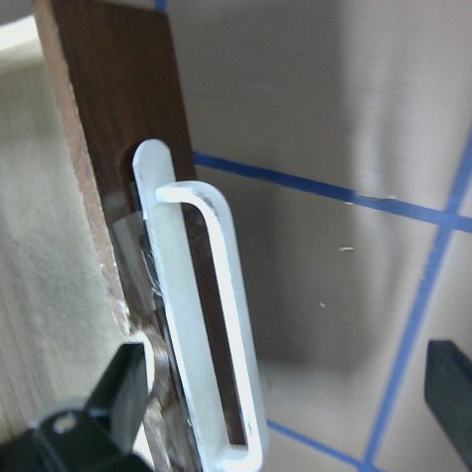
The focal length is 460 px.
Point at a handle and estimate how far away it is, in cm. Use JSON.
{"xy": [225, 459], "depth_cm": 24.8}
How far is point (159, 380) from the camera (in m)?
0.22
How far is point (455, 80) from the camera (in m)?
0.27
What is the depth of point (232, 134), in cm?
35.3
